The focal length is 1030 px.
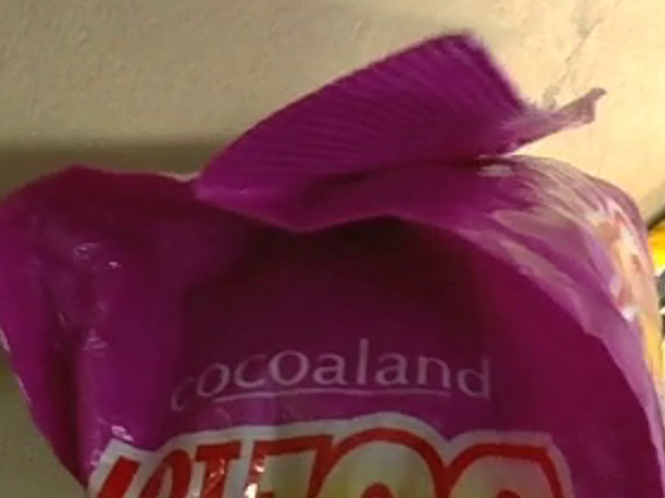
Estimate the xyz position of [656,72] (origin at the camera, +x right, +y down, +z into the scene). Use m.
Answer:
(0.096, -0.052, 0.298)

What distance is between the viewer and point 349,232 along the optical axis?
9.7cm

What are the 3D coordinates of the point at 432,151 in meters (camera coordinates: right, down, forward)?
(0.011, -0.010, 0.107)

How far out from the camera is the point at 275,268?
0.096 m

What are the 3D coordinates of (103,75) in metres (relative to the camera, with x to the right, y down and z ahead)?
(-0.034, -0.026, 0.169)

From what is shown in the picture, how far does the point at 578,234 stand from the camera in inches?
4.08

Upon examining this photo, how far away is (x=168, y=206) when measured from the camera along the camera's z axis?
0.101 m

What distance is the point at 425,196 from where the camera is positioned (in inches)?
3.82

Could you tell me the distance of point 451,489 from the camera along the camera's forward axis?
82 millimetres

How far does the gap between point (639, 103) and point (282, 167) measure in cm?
22.2

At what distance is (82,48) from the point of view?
0.164 meters

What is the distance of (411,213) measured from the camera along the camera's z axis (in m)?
0.094

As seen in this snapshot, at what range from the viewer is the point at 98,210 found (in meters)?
0.100

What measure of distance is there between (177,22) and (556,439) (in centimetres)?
11.2

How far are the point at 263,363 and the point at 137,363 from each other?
1.1 cm

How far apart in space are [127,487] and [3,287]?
23 mm

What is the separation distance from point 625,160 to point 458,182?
21.7 centimetres
